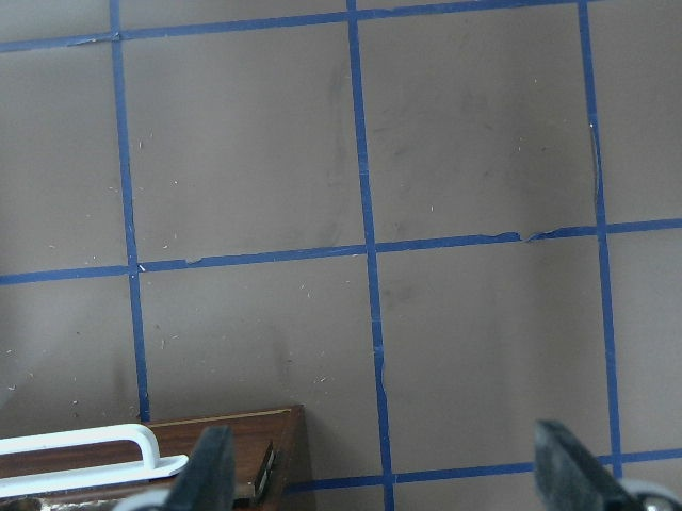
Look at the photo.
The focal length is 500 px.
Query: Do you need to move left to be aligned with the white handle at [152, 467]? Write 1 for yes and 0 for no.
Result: 1
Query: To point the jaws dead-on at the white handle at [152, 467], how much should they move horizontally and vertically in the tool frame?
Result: 16.0 cm left and 12.6 cm down
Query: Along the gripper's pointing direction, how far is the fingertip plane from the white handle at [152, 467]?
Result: 20.4 cm
